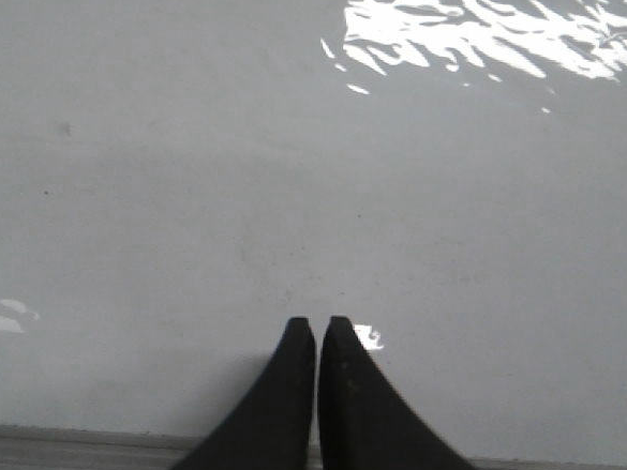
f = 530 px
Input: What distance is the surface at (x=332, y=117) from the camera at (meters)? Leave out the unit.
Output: 0.143
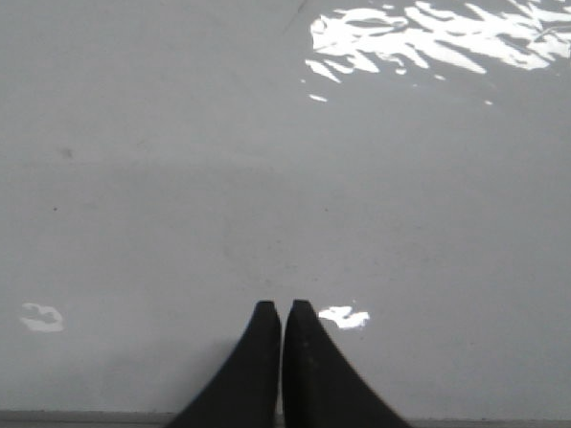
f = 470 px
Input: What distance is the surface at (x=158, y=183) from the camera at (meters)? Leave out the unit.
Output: 0.142
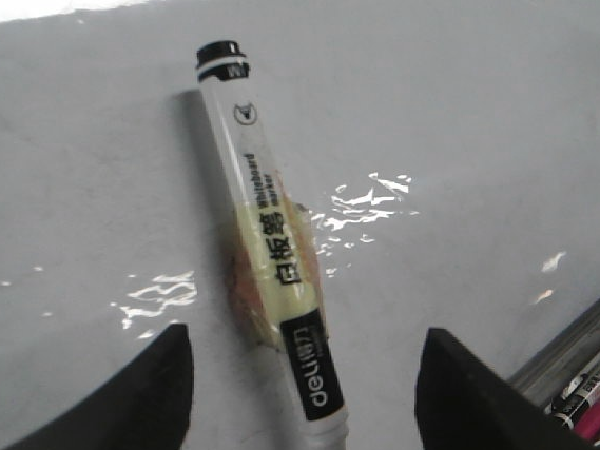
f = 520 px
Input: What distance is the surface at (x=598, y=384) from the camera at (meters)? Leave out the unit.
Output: 0.443
